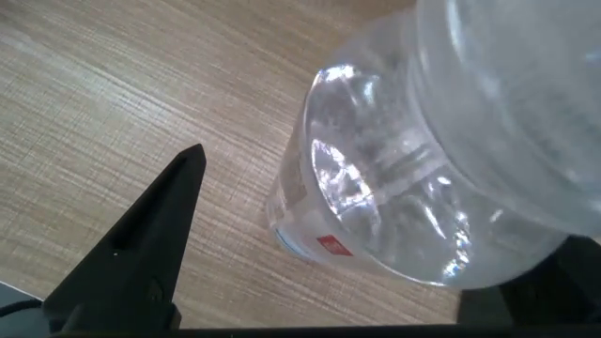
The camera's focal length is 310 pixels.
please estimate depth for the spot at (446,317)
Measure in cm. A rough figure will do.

About 21 cm from the camera.

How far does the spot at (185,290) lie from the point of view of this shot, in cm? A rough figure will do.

Estimated at 19 cm.

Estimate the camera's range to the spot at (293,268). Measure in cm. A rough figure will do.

Maybe 20 cm.

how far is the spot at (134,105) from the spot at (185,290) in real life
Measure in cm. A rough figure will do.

That's roughly 13 cm.

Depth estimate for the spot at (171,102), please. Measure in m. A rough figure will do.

It's roughly 0.22 m from the lens.

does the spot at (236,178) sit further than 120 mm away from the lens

yes

